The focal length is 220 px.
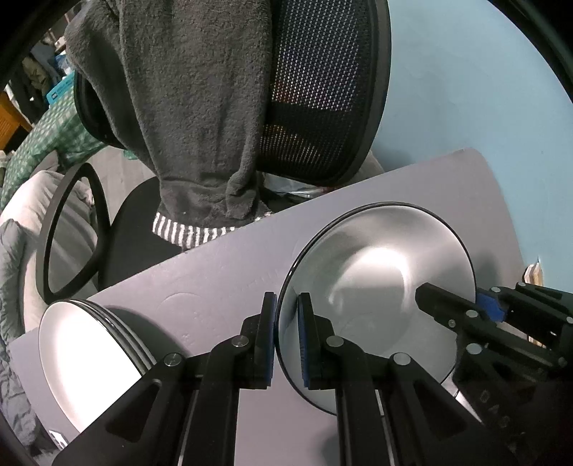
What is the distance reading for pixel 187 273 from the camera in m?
0.169

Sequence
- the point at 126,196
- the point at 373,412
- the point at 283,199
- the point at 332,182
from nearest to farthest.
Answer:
the point at 373,412
the point at 332,182
the point at 283,199
the point at 126,196

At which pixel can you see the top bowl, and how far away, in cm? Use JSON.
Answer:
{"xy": [380, 287], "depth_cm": 13.9}

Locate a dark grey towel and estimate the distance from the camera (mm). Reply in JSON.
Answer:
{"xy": [179, 108], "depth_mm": 221}

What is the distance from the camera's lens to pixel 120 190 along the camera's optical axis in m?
0.846

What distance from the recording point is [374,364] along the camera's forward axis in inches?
2.69

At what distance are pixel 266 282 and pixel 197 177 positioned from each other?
0.260 meters

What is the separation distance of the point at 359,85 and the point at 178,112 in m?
0.222

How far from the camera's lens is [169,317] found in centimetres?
16.1

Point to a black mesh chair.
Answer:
[322, 108]

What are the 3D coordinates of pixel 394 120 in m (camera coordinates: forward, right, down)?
(0.394, 0.247, -0.272)

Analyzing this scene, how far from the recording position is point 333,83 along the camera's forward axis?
0.546 feet

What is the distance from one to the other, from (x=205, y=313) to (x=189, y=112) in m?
0.242

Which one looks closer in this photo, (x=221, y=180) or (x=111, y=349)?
(x=111, y=349)

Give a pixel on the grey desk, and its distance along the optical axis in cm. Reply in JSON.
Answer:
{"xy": [222, 272], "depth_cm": 17.2}

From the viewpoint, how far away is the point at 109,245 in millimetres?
370

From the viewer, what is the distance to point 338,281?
0.459ft

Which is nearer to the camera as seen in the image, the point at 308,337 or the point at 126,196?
the point at 308,337

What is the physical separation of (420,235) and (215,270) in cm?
15.2

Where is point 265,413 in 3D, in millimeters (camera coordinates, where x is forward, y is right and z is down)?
(152, -17, 152)

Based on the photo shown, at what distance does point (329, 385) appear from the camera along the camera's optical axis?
0.064m
